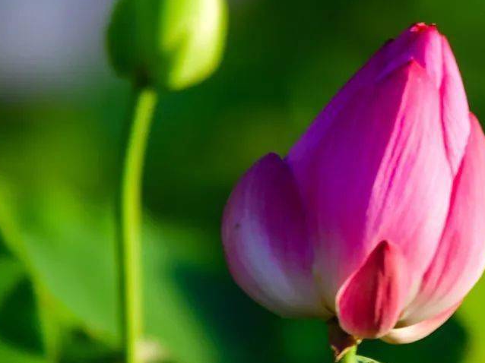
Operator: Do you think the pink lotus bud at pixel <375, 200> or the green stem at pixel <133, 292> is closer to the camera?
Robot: the pink lotus bud
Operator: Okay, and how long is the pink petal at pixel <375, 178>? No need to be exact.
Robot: 0.09 m
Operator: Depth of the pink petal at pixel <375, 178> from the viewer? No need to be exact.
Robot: 0.65 m
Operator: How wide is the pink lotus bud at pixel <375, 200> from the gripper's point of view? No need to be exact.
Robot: 0.10 m
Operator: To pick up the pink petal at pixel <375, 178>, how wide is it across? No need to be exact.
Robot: 0.06 m
